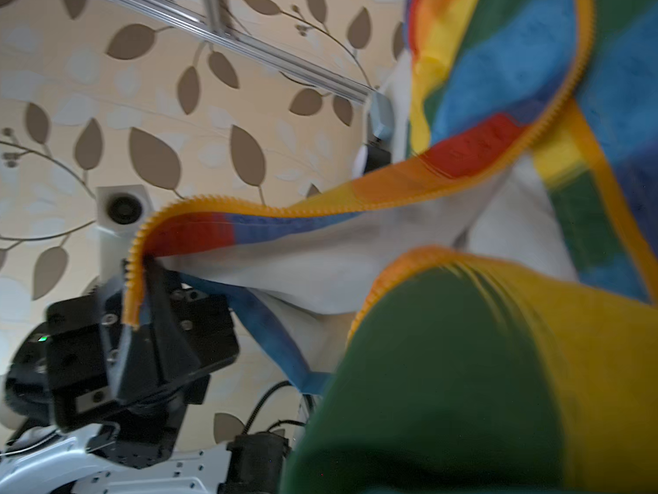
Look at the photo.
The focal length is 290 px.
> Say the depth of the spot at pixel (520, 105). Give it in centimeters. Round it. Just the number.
20
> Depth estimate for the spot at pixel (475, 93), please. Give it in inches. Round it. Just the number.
9
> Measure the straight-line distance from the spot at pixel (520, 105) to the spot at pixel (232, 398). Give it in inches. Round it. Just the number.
31
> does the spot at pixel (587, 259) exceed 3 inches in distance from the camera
yes
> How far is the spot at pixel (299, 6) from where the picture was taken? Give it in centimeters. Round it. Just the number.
61
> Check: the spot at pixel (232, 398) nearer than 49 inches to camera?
yes
